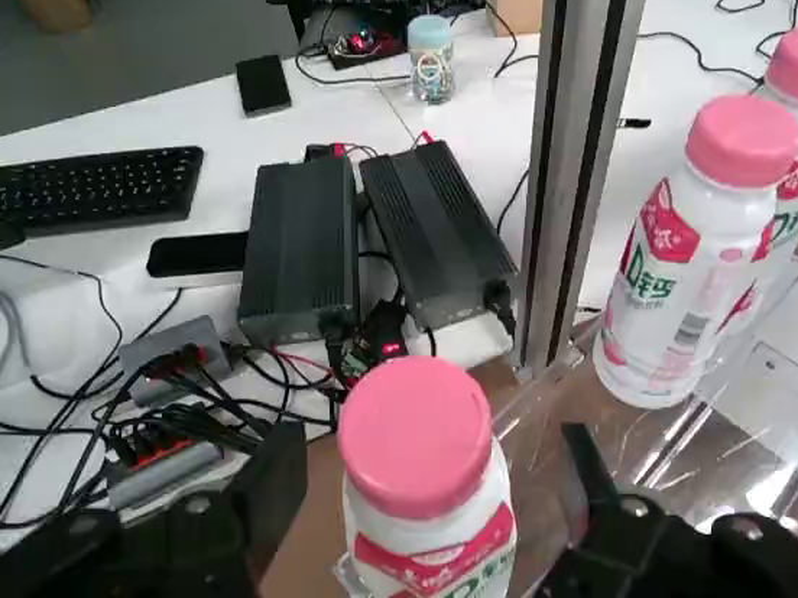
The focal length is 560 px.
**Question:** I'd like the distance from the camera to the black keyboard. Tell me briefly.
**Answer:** Depth: 772 mm.

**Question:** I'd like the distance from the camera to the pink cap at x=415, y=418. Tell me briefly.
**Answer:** Depth: 142 mm.

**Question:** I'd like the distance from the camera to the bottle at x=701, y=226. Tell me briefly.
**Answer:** Depth: 236 mm.

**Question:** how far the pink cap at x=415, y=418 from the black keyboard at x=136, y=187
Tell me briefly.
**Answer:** 783 mm

